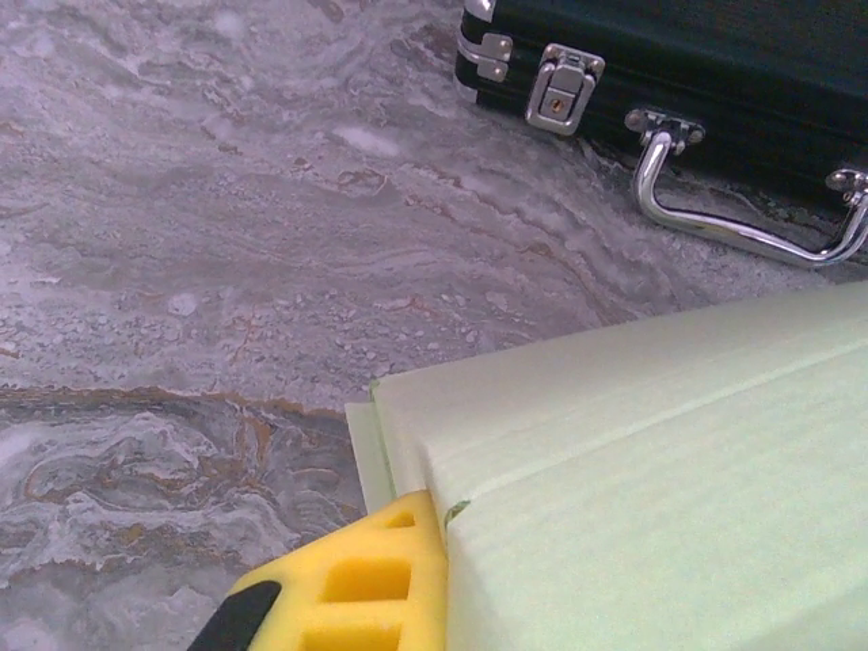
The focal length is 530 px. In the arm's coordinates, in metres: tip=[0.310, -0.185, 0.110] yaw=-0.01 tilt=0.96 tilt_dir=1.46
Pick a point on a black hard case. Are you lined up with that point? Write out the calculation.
Black hard case: pixel (769, 73)
Where the gripper would land, going straight down: (408, 570)
Offset right in the image ≈ 0.135 m
Offset up in the image ≈ 0.180 m
Image right, in the arm's axes = (cos(yaw), sin(yaw)) = (cos(-0.01), sin(-0.01)) = (1.000, -0.010)
Image up, in the arm's axes = (-sin(yaw), cos(yaw)) = (0.010, 1.000)
Move = offset right × image right + offset up × image up = 0.135 × (1.000, -0.010) + 0.180 × (0.010, 1.000) = (0.137, 0.179) m
Goal = tip + move = (0.310, -0.185) + (0.137, 0.179) = (0.447, -0.006) m
Distance to move = √(0.137² + 0.179²) = 0.225 m
Lined up (within 0.02 m)? 0.225 ≥ 0.02, so no
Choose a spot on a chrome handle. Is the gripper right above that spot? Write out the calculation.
Chrome handle: pixel (667, 134)
Where the gripper would land, going straight down: (408, 570)
Offset right in the image ≈ 0.105 m
Offset up in the image ≈ 0.174 m
Image right, in the arm's axes = (cos(yaw), sin(yaw)) = (cos(-0.01), sin(-0.01)) = (1.000, -0.010)
Image up, in the arm's axes = (-sin(yaw), cos(yaw)) = (0.010, 1.000)
Move = offset right × image right + offset up × image up = 0.105 × (1.000, -0.010) + 0.174 × (0.010, 1.000) = (0.107, 0.173) m
Goal = tip + move = (0.310, -0.185) + (0.107, 0.173) = (0.417, -0.012) m
Distance to move = √(0.107² + 0.173²) = 0.203 m
Lined up (within 0.02 m)? 0.203 ≥ 0.02, so no
